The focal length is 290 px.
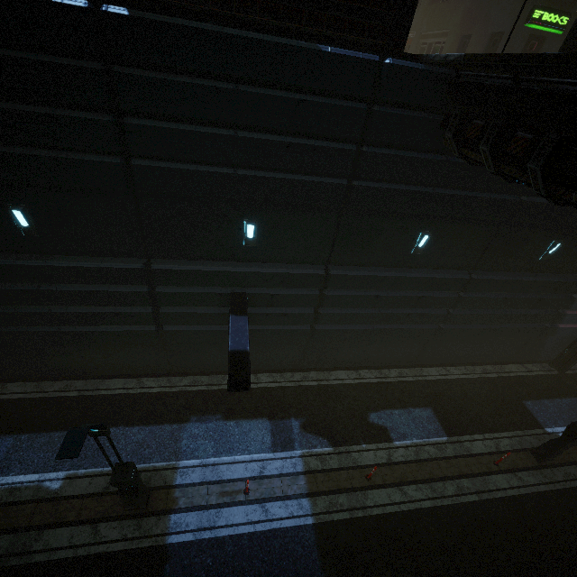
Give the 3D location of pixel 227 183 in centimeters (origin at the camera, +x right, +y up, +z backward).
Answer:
(-166, 286, -786)

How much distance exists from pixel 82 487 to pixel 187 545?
12.9ft

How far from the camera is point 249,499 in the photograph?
959 centimetres

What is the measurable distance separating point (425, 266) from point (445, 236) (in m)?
1.30

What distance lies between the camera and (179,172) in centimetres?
752

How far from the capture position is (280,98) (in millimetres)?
6816

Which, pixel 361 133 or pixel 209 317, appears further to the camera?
pixel 209 317

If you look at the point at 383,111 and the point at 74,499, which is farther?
the point at 74,499

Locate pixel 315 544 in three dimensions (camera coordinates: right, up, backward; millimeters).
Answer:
(823, -7911, -8930)

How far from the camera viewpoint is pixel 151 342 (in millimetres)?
11195

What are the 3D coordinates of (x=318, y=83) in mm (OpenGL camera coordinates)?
(705, 4785, -6730)

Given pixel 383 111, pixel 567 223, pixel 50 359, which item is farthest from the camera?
pixel 50 359

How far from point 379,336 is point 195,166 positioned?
393 inches

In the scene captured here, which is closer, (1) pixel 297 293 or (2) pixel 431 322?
(1) pixel 297 293

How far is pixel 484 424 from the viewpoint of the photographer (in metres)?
13.0

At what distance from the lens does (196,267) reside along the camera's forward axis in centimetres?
944

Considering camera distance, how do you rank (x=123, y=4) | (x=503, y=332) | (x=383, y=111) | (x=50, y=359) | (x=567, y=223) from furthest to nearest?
1. (x=503, y=332)
2. (x=50, y=359)
3. (x=567, y=223)
4. (x=383, y=111)
5. (x=123, y=4)

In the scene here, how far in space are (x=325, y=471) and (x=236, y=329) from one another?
647 cm

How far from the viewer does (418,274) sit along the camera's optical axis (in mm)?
10984

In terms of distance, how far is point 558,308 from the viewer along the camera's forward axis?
44.1 feet

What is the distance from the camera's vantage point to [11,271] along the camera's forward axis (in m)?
8.59

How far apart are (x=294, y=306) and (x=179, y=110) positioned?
23.2ft

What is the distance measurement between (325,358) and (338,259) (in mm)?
5602
